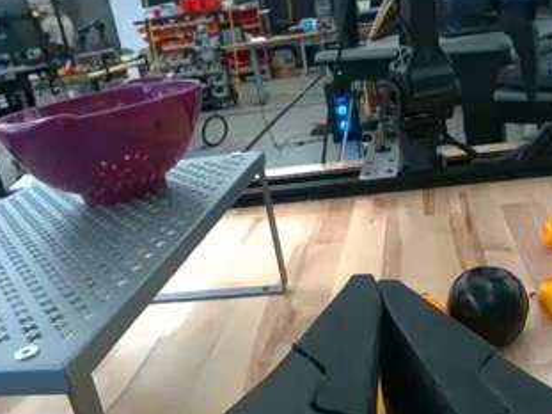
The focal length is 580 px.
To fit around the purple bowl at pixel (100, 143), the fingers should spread 0.12 metres.
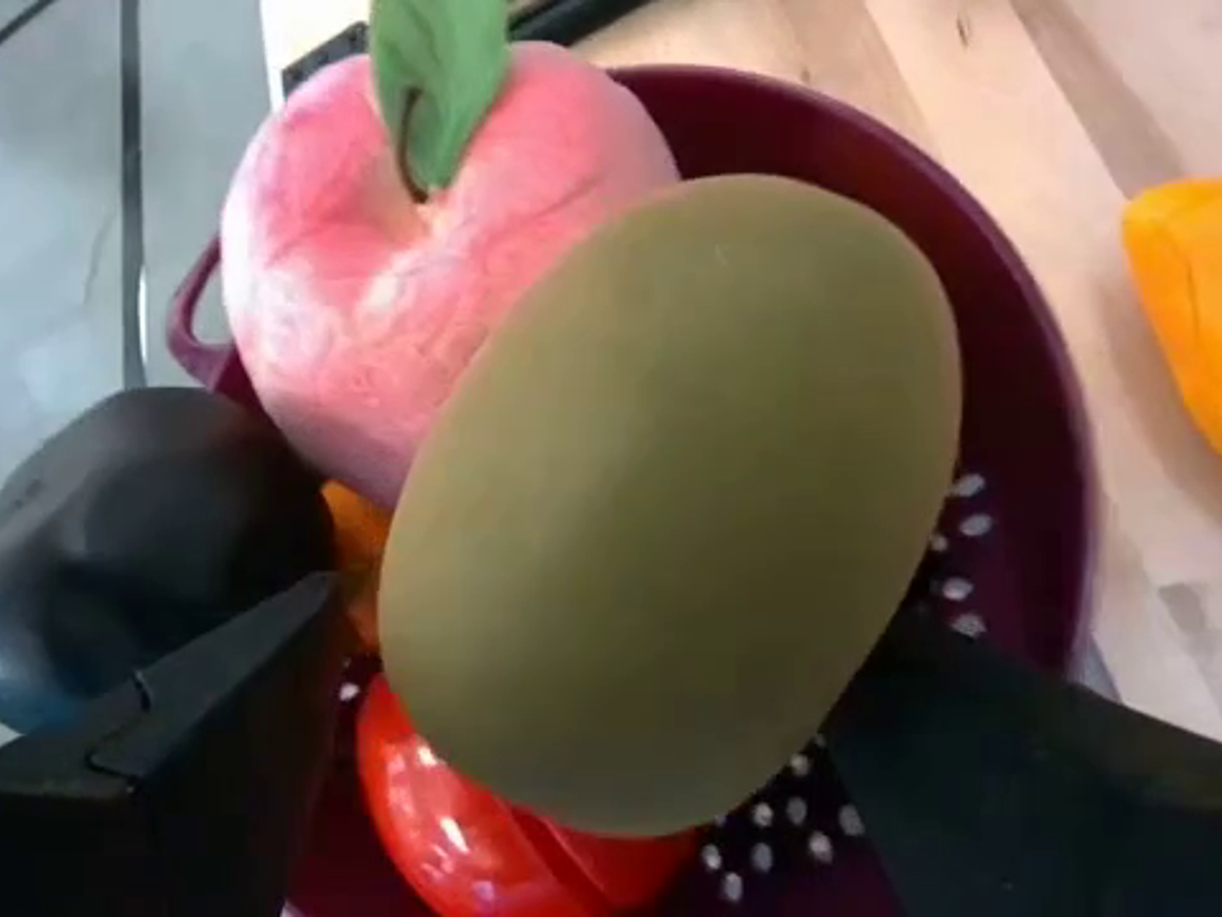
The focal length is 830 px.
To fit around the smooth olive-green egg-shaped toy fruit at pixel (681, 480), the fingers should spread 0.05 metres.
